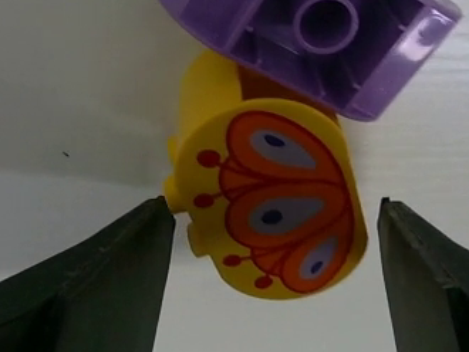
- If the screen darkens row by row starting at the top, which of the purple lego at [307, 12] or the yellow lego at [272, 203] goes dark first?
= the purple lego
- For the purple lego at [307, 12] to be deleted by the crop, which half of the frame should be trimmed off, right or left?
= right
